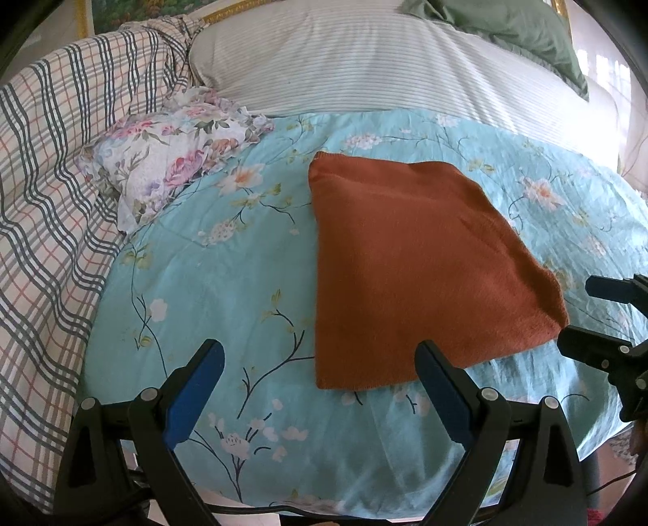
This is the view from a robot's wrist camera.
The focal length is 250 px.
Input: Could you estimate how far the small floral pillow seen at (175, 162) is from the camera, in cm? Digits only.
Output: 40.3
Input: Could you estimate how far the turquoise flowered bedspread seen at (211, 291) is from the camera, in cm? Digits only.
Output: 25.9
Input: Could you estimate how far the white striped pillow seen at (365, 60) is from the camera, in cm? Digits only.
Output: 42.0
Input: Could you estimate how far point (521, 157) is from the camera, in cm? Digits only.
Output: 37.6
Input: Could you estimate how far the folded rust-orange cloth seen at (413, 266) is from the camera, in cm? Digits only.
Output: 20.3
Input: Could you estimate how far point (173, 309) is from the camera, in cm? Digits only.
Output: 24.7
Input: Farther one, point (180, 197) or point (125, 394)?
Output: point (180, 197)
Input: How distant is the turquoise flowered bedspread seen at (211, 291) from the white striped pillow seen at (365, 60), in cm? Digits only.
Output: 58.3
